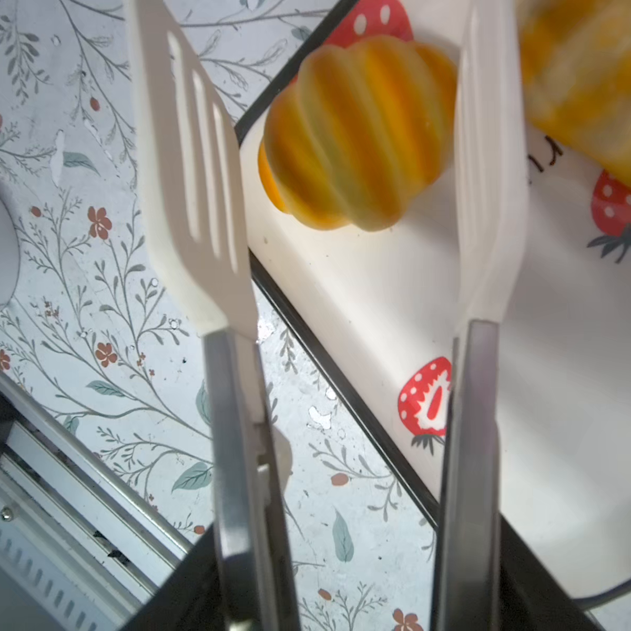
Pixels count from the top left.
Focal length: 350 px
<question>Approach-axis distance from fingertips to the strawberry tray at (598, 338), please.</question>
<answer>7.5 centimetres.</answer>
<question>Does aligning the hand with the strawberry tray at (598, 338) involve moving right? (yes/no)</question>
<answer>Yes.</answer>
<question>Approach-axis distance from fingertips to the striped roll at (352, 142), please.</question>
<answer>7.5 centimetres.</answer>
